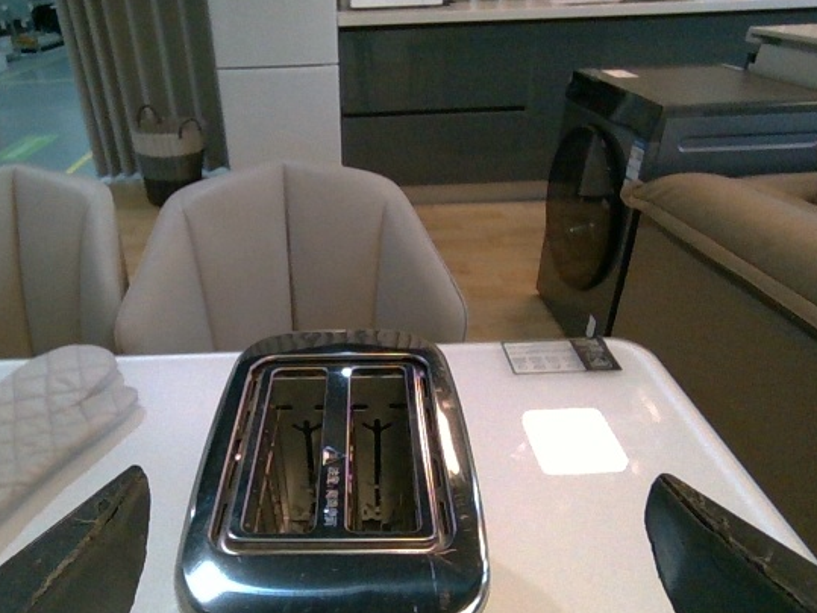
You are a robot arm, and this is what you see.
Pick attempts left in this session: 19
Query: What's the z-distance of the toaster near (332, 492) from the camera? A rough figure will do. Spell it out.
Result: Thirty-two centimetres.
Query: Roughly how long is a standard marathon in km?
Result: About 42 km
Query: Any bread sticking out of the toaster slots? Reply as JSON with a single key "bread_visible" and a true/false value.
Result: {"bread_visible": false}
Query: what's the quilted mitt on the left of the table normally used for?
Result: It protects your hand when you handle hot things.
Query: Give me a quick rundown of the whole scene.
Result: A shiny two-slot toaster sits on a glossy white table, with a quilted mitt to its left and a small printed card near the far edge. Pale padded chairs stand behind the table, and a brown sofa-like piece is on the right. In the background there's a dark front-loading washer, dark cabinets, a curtain and a two-tone basket on a wood-look floor.
Query: The toaster near (332, 492), relative to the gripper: left side or right side?
Result: Left.
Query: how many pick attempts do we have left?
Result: 19 attempts
